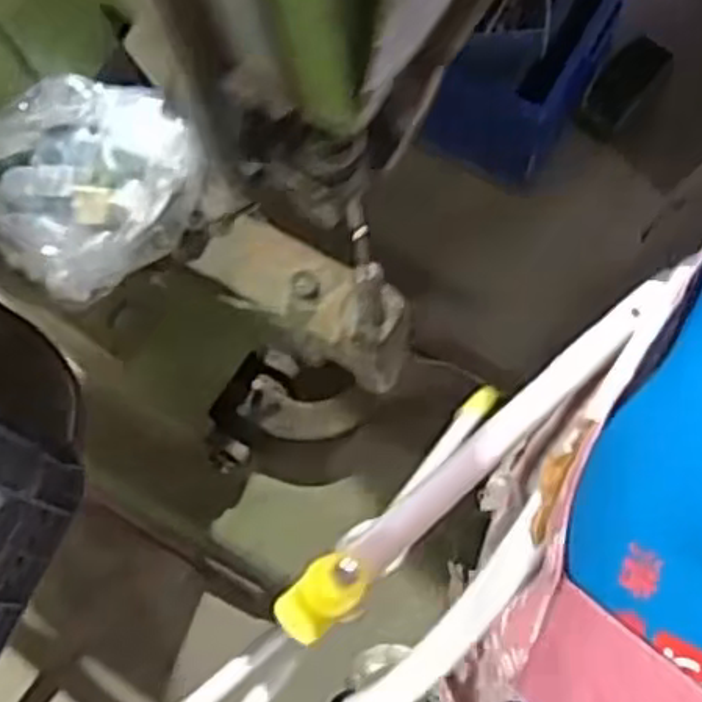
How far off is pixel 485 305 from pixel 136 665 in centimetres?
79.2

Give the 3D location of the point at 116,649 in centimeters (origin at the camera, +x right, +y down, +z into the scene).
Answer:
(-32.2, 41.2, 134.8)

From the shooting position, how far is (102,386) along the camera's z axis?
4.391 ft

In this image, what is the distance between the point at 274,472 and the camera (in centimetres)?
139.2

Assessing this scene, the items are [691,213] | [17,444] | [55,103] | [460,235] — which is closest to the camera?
[691,213]

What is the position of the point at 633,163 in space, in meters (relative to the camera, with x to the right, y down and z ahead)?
(0.520, -0.344, 1.725)

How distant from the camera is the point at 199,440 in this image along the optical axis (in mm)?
1386

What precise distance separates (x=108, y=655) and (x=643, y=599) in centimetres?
123.6

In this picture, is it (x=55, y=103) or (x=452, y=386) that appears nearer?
(x=55, y=103)

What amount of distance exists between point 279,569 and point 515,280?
648 mm

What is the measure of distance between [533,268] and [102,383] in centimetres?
77.1

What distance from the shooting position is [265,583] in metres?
1.432

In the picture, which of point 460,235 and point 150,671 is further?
point 460,235

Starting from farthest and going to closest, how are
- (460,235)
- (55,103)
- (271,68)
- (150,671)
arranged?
(460,235)
(150,671)
(55,103)
(271,68)

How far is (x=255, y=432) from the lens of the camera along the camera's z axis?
1.357 meters

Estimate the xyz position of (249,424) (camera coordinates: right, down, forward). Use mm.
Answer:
(-140, 102, 1348)

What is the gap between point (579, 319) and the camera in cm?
169.3

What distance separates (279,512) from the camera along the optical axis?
1.350 metres

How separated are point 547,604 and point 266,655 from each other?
508mm

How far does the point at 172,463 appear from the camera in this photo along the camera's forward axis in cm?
140.0

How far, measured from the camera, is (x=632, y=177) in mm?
1724

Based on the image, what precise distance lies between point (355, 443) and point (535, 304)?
0.473m

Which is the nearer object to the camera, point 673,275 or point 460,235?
point 673,275
